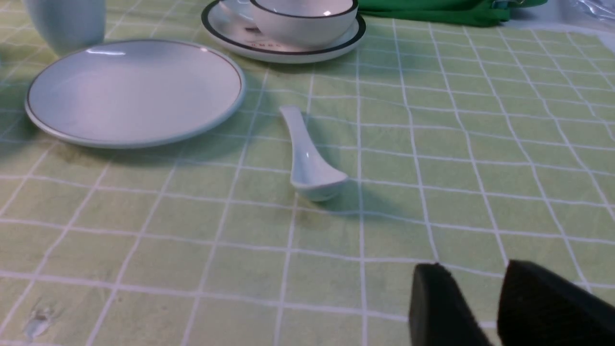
As far as I can tell, point column 194, row 19 is 54.2 centimeters from the camera.
In camera coordinates, the spoon @ column 307, row 158 has a depth of 35.1 centimeters.
Looking at point column 376, row 321 and point column 24, row 122, the one further back is point column 24, row 122.
The range from the camera to point column 498, row 141 is 40.2 centimeters.
